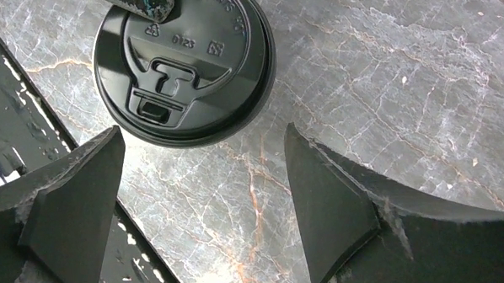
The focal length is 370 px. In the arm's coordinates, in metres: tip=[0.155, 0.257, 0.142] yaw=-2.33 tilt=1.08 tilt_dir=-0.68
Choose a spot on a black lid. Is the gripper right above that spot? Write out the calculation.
Black lid: at (185, 67)
Going straight down, the gripper lands at: (211, 138)
Gap right in the picture ≈ -0.010 m
Gap up in the picture ≈ 0.033 m
Picture right, in the arm's axes = (cos(yaw), sin(yaw)) = (cos(-2.33), sin(-2.33)) = (-0.688, -0.725)
Picture up, in the arm's axes = (-sin(yaw), cos(yaw)) = (0.725, -0.688)
Move = gap right × picture right + gap up × picture up = -0.010 × (-0.688, -0.725) + 0.033 × (0.725, -0.688) = (0.031, -0.015) m
New position = tip + move = (0.155, 0.257) + (0.031, -0.015) = (0.186, 0.242) m
Distance to move = √(0.031² + (-0.015)²) = 0.034 m
Lined up (within 0.02 m)? 0.034 ≥ 0.02, so no
